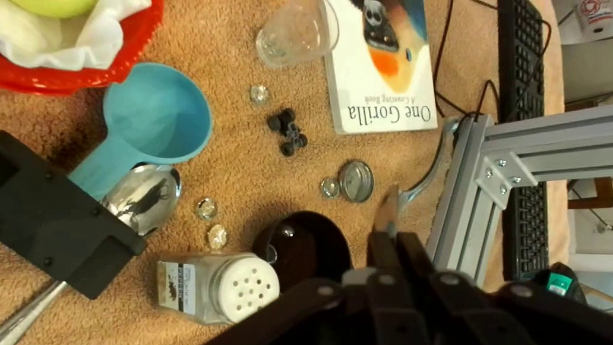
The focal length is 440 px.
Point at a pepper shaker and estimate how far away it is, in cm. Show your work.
Pixel: (248, 288)
Edges: (217, 253), (219, 323)
Size in pixels = √((219 − 217)² + (323 − 253)²) = 70 px
Real size ≈ 4.1 cm
Depth = focal length × real size ÷ size in pixels = 440 × 4.1 ÷ 70 = 25.8 cm
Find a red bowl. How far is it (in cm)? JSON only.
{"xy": [135, 48], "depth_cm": 26.8}
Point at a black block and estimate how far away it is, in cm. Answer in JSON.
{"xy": [43, 214], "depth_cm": 23.4}
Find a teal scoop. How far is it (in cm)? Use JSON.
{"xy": [159, 112], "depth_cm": 32.1}
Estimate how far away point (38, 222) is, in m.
0.232
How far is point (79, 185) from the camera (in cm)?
26.0
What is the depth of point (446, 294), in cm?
12.1
